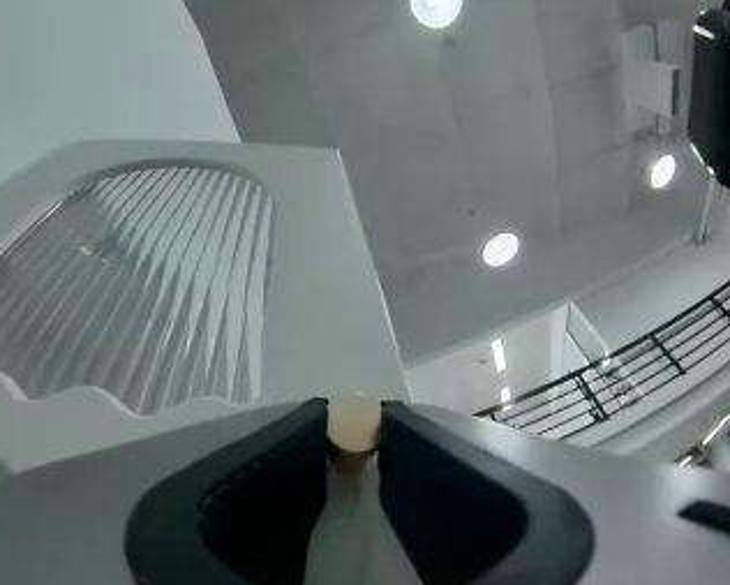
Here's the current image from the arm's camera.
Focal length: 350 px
Say whether the spot at pixel (613, 163) is located less than 2.6 m from the camera that shot this.
nope
So how far is the spot at pixel (613, 163) from the spot at pixel (162, 123)? Tell me briefly.
My estimate is 6.56 m.
Who's farther from the camera here, the spot at pixel (162, 123) or the spot at pixel (534, 262)? Tell me briefly.
That would be the spot at pixel (534, 262).
If I'm looking through this camera, how far away is the spot at pixel (601, 209)? Tell me briefly.
About 5.62 m from the camera.
Can you tell me whether the spot at pixel (562, 33) or the spot at pixel (185, 130) is closer to the camera? Tell me briefly.
It's the spot at pixel (185, 130).
Report the depth value at the spot at pixel (490, 45). Tell me briefly.
Its depth is about 3.73 m.
